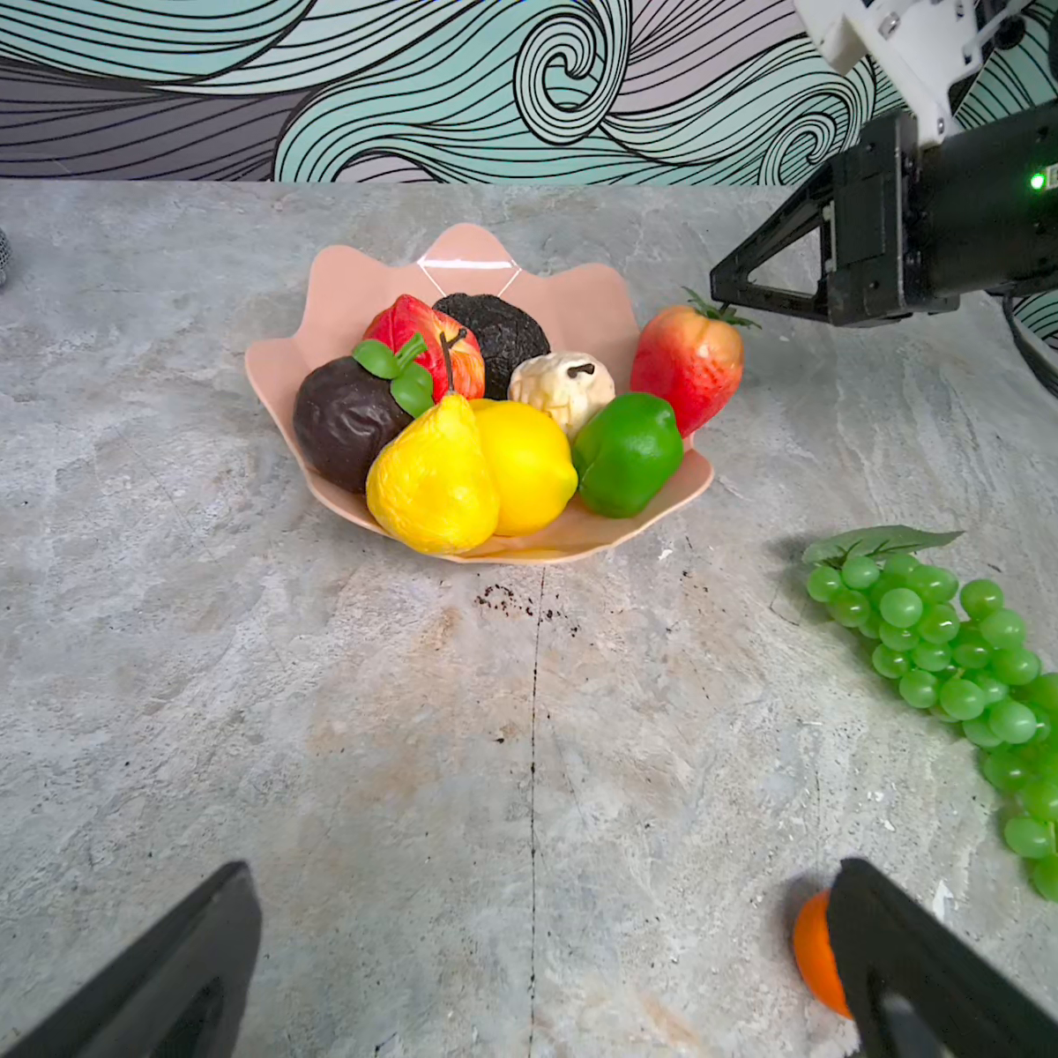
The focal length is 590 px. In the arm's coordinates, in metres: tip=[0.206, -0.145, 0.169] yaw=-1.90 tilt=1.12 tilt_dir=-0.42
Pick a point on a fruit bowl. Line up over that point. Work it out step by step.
Fruit bowl: at (576, 302)
Spot straight below the gripper: (459, 967)
Gap right in the picture ≈ 0.049 m
Gap up in the picture ≈ 0.346 m
Picture right, in the arm's axes = (cos(yaw), sin(yaw)) = (cos(-1.90), sin(-1.90)) = (-0.323, -0.946)
Picture up, in the arm's axes = (-sin(yaw), cos(yaw)) = (0.946, -0.323)
Move = gap right * picture right + gap up * picture up = 0.049 * (-0.323, -0.946) + 0.346 * (0.946, -0.323) = (0.311, -0.158) m
Target = tip + move = (0.206, -0.145) + (0.311, -0.158) = (0.517, -0.303) m
Length of the move = sqrt(0.311^2 + (-0.158)^2) = 0.349 m
Lined up already (within 0.02 m)? 0.349 >= 0.02, so no
